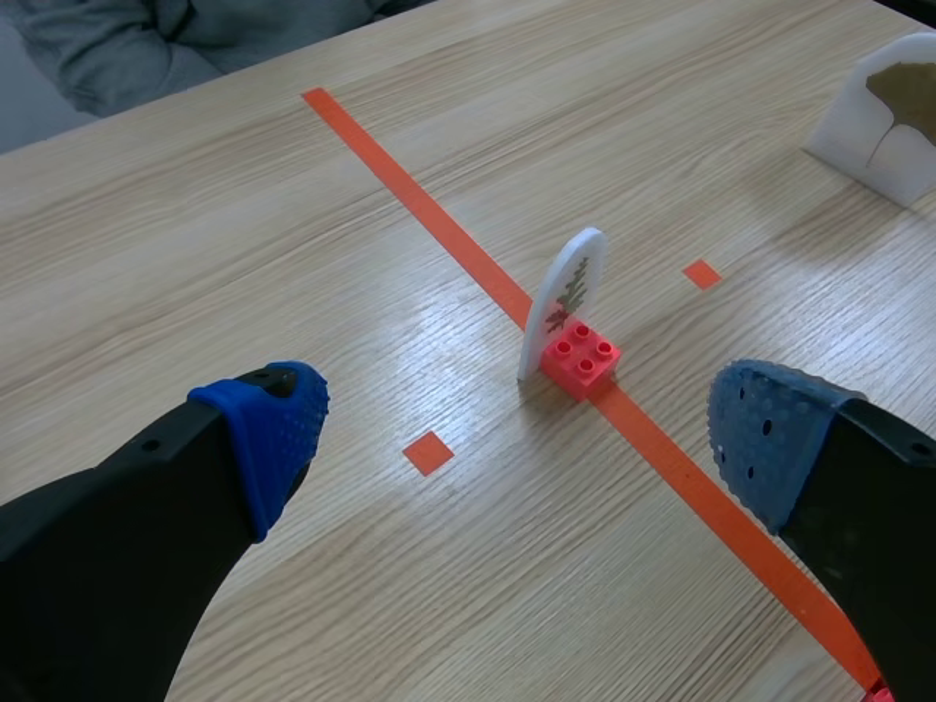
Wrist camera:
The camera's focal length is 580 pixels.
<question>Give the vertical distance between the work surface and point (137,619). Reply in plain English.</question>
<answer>It's 0.205 m up.</answer>
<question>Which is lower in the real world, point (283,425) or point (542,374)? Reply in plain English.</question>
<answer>It's point (542,374).</answer>
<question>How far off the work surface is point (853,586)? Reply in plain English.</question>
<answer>Its height is 0.197 m.</answer>
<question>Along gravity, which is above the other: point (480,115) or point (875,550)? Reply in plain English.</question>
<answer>Point (875,550) is higher.</answer>
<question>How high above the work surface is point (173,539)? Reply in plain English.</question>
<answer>Its height is 0.205 m.</answer>
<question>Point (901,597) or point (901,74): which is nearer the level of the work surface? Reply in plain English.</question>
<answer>Point (901,74) is lower.</answer>
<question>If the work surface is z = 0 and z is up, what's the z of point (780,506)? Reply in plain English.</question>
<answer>It's 0.190 m up.</answer>
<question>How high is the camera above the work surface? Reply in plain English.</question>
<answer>The camera is at 0.287 m.</answer>
